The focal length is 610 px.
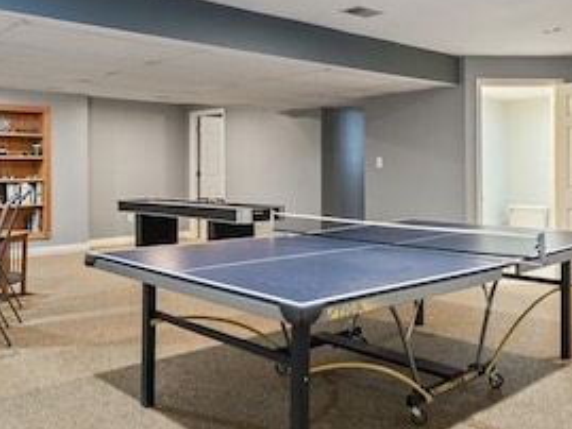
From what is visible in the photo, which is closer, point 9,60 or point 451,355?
point 451,355

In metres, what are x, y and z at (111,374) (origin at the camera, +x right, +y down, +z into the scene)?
(-1.00, 0.90, 3.49)

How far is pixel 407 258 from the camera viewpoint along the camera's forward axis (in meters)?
2.96

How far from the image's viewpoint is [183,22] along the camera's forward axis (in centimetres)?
420

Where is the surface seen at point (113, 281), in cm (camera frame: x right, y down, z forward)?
(-177, 67, 621)

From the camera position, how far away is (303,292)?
2126mm

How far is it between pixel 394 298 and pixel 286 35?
3.22 meters

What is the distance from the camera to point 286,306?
6.35 ft

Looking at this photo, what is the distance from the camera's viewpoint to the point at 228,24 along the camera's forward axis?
4477 mm

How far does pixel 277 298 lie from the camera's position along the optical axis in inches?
79.6

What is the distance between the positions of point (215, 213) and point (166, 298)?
0.98 meters

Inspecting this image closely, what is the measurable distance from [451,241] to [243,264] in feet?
4.67

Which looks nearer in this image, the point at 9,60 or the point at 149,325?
the point at 149,325

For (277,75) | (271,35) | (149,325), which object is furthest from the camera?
(277,75)

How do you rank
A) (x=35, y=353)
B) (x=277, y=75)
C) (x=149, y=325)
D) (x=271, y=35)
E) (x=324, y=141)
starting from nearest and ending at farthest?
(x=149, y=325) → (x=35, y=353) → (x=271, y=35) → (x=277, y=75) → (x=324, y=141)

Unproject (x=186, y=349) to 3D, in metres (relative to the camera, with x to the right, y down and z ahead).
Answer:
(-0.65, 0.86, 3.98)

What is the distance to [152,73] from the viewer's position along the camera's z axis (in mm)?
5712

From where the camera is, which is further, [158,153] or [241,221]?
[158,153]

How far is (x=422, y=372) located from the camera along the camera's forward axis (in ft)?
11.2

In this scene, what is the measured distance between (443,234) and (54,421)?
2493 mm

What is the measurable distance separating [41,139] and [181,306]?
4273 mm

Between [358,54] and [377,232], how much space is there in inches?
84.8

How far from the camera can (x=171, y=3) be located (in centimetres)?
411
